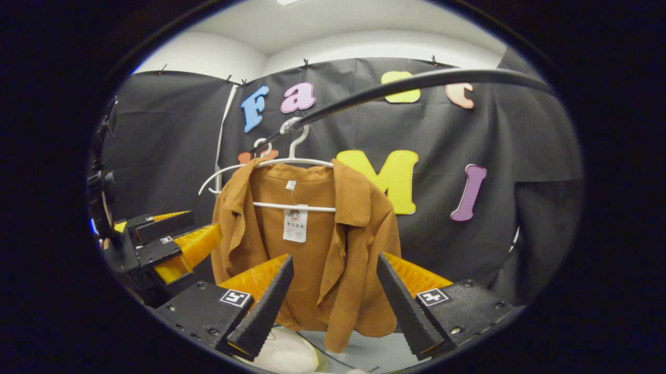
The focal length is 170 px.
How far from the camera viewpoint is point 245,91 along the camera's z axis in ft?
2.967

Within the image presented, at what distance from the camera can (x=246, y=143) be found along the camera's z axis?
34.37 inches

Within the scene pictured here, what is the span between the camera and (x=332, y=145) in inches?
28.81

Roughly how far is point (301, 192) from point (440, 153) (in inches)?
24.40

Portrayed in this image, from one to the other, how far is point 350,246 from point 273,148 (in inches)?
28.81

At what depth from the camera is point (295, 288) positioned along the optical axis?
33.7cm

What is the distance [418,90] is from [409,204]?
25.86 inches

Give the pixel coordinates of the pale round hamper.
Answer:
(283, 353)

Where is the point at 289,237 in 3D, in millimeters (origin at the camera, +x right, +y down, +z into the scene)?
(-96, 114, 335)

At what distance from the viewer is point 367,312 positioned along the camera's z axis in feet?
0.930

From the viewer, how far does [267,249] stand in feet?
1.101

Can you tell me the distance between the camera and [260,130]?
33.28 inches

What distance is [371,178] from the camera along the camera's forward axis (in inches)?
26.33

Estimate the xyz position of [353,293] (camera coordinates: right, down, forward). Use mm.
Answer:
(36, 226, 266)

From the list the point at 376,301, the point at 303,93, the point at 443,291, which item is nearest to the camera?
the point at 443,291

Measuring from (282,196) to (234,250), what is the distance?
0.548ft

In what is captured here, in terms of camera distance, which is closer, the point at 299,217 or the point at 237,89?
the point at 299,217

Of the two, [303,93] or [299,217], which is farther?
[303,93]
